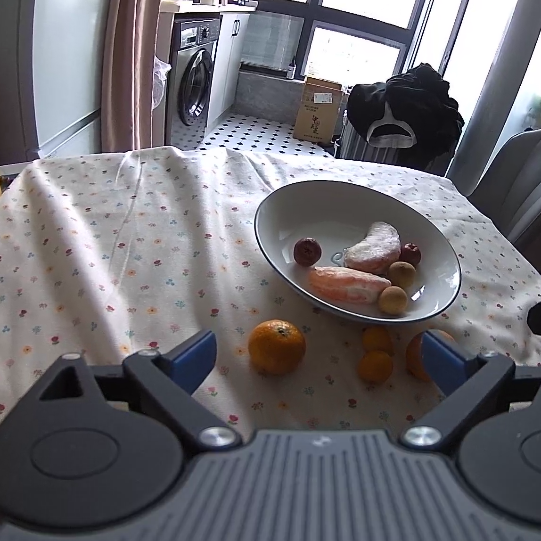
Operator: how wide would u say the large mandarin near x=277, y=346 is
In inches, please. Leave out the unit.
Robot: 1.6
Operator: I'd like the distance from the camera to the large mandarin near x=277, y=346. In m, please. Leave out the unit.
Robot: 0.227
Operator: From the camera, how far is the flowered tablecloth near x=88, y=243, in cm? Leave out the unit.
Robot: 28.0
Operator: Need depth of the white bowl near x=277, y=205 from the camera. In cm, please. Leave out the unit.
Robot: 35.1
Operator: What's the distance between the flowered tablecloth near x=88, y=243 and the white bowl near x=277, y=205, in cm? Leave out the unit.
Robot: 19.4
